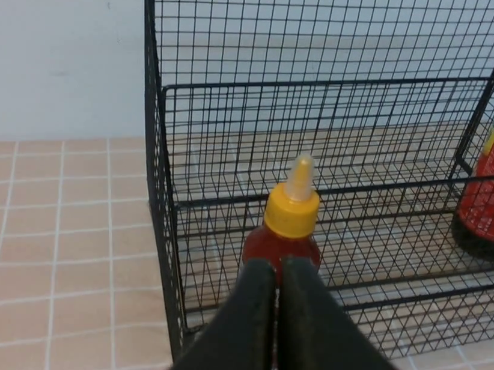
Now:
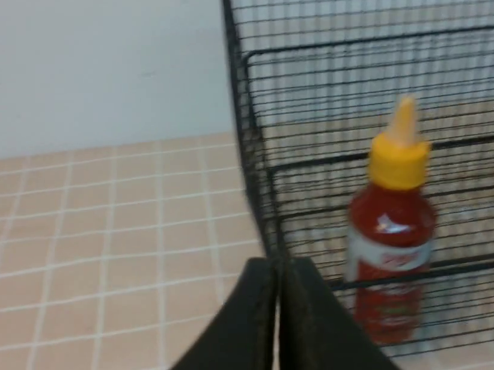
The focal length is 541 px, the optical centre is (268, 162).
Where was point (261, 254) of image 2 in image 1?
[157, 269]
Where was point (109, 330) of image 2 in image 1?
out of view
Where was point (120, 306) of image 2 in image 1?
[8, 317]
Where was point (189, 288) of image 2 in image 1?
[81, 302]
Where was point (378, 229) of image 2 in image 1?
hidden
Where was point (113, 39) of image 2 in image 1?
[23, 37]
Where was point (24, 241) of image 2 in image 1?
out of view
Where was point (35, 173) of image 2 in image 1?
out of view
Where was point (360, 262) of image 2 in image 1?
hidden
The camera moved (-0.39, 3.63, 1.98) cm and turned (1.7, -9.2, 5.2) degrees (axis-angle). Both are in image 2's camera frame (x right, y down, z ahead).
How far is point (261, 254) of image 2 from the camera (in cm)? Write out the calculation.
Match in image 1: (157, 269)
Lens distortion: small
With the camera's turn undone = (157, 269) rotated by (-1.7, 9.2, -5.2) degrees = (256, 289)
Disparity in y = 289 - 254 = 35 px
Pixels from centre = 289 - 162 = 127 px
Depth = (focal length · move down - pixels from centre · move ahead) / disparity = (541 · 3.63 - 127 · 1.98) / 35 = (1963.83 - 251.46) / 35 = 1712.37 / 35 = 48.9 cm
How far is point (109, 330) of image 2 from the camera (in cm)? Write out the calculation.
Match in image 1: out of view, so can't triangulate
Depth by eye ≈ 42.1 cm
